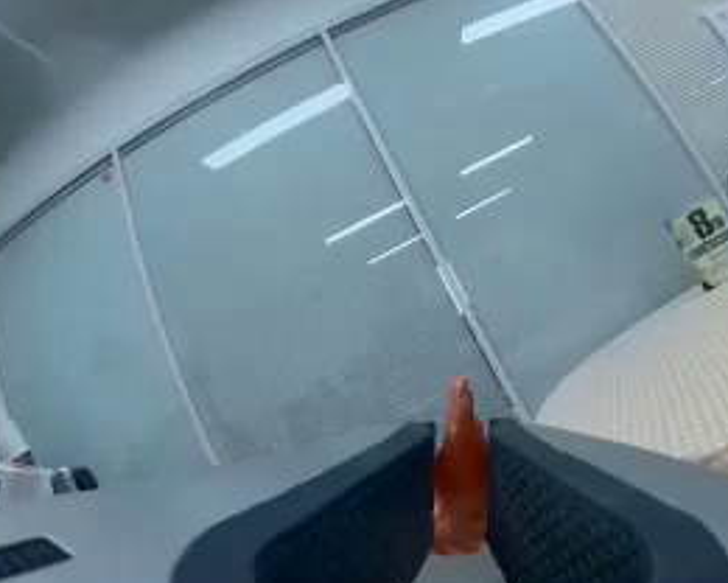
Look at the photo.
At what distance from the camera does the spot at pixel (x=583, y=376) appear?
It's about 1.05 m away.
How far into the scene is the spot at pixel (x=707, y=284), counting from the camera?
The camera is 0.98 m from the spot at pixel (x=707, y=284).
whether the spot at pixel (x=163, y=379) is farther from the viewer than the spot at pixel (x=539, y=127)
Return a boolean.
true
What's the depth to the spot at pixel (x=581, y=21)?
Around 1.39 m.
From the camera, how far is the spot at pixel (x=457, y=304)?
Around 1.44 m.
What is the true 3D distance from the spot at pixel (x=323, y=276) to the spot at pixel (x=539, y=127)?
My estimate is 0.98 m.
